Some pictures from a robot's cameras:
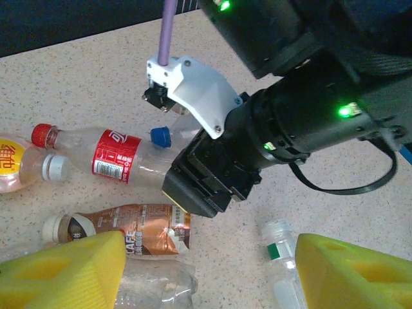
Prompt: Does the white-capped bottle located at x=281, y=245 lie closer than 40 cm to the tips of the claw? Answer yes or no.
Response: Yes

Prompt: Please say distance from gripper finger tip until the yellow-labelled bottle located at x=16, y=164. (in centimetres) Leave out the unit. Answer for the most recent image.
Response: 26.7

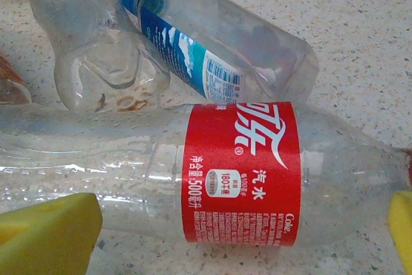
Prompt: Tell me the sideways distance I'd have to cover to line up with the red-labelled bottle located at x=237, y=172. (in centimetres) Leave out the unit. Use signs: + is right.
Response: -0.2

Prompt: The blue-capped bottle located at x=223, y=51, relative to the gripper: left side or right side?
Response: left

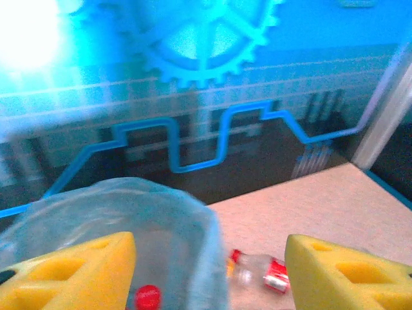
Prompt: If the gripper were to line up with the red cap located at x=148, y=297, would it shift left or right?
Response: left

